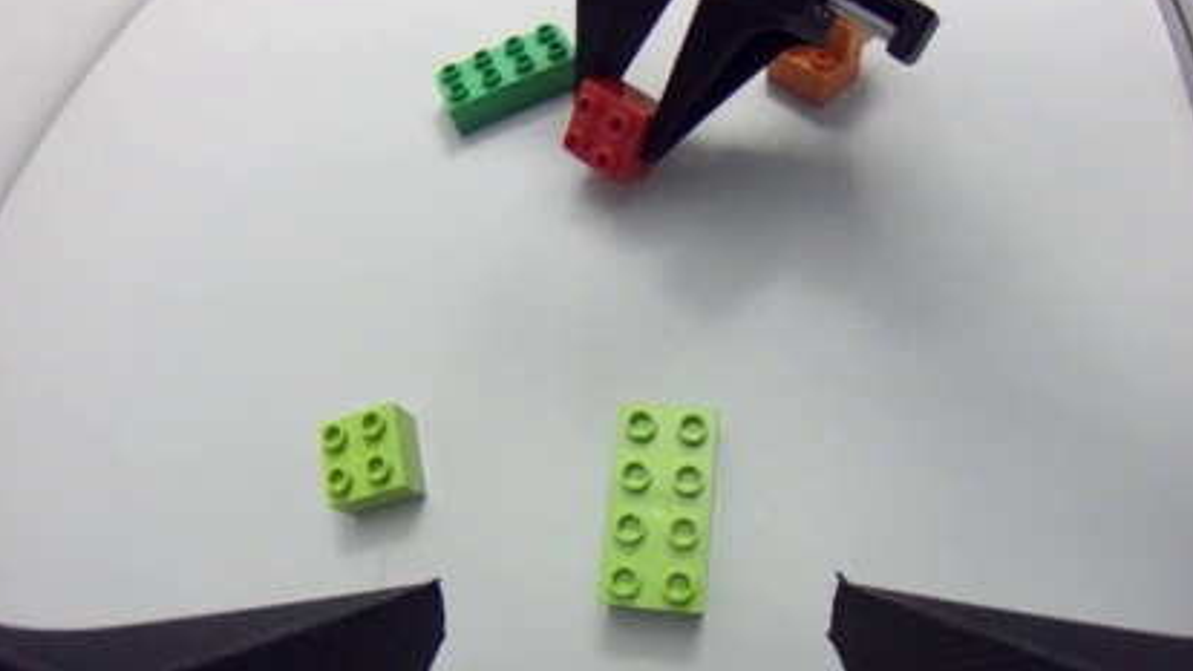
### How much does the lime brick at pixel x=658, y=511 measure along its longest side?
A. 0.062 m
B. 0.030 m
A.

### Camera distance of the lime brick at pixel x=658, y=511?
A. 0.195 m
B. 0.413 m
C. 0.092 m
A.

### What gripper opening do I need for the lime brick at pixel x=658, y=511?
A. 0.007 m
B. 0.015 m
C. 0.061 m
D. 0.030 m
D.

